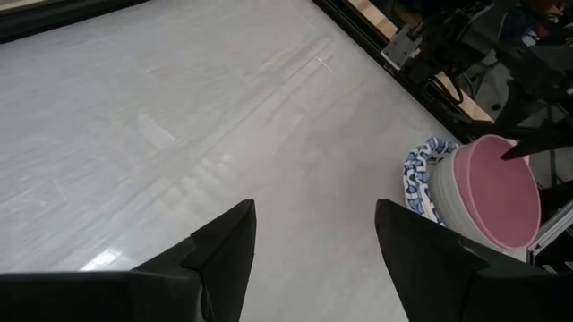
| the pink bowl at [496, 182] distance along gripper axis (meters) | 0.264 |
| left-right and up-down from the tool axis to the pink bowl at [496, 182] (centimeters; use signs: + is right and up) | 27.2, -10.2 |
